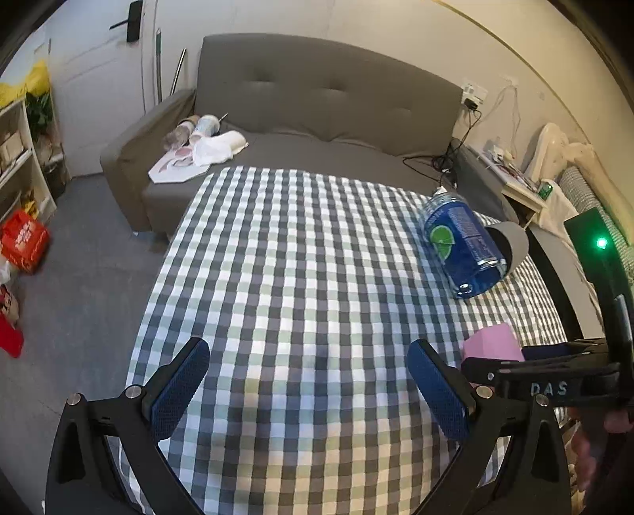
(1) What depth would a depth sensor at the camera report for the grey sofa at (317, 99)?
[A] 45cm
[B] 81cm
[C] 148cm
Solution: [B]
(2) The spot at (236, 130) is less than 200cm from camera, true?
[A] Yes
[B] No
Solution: [A]
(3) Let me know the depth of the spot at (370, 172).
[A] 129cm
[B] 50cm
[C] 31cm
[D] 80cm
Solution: [D]
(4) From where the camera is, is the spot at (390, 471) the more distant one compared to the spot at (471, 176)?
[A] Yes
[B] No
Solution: [B]
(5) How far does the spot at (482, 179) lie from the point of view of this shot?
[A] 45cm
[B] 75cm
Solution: [B]
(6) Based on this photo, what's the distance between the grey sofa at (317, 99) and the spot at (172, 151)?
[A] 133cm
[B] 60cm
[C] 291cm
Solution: [B]
